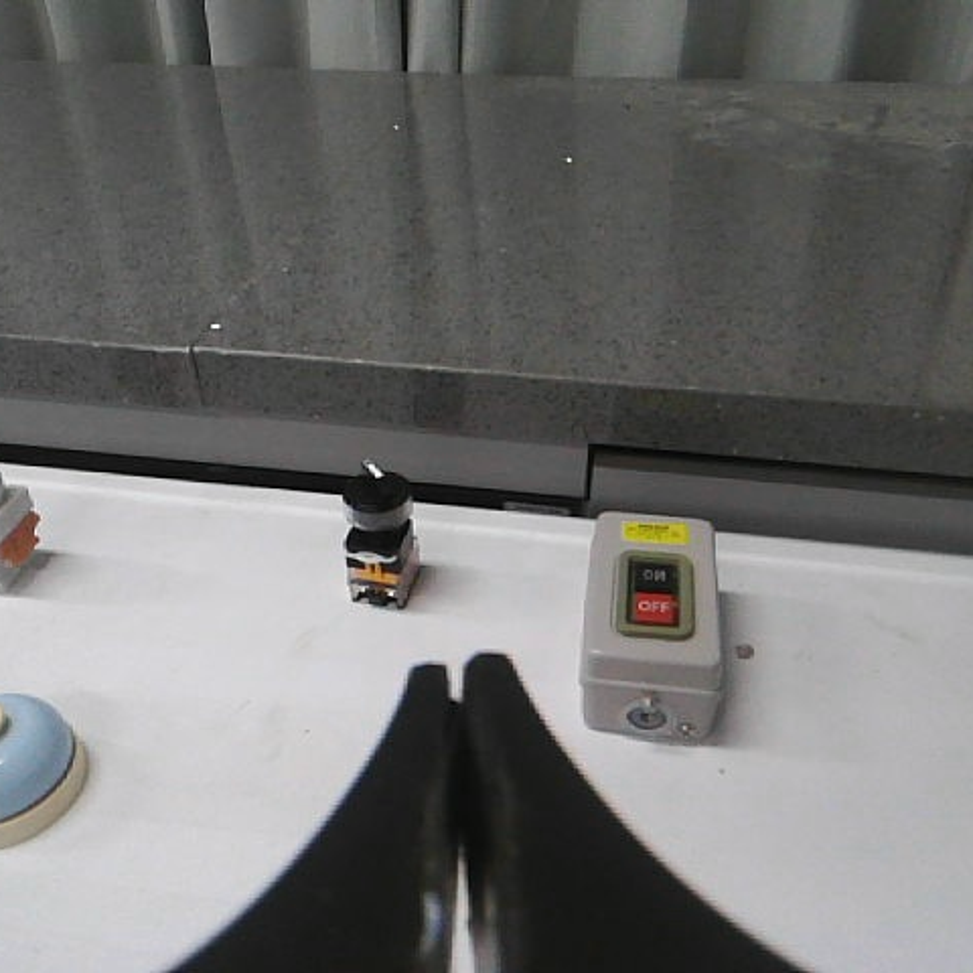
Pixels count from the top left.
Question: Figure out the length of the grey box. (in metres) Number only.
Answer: 0.103

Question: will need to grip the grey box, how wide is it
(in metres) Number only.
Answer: 0.056

